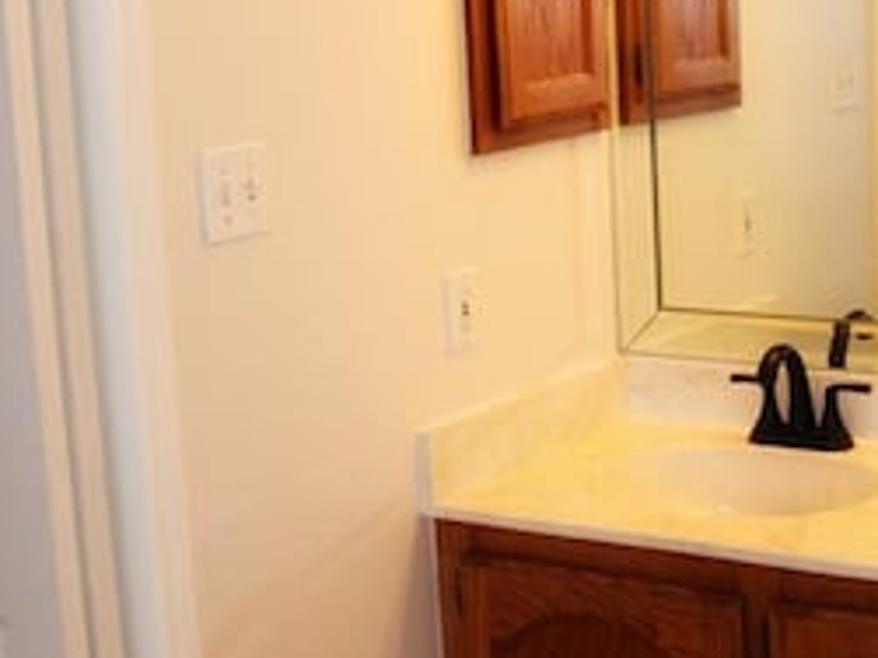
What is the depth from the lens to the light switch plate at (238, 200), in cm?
205.3
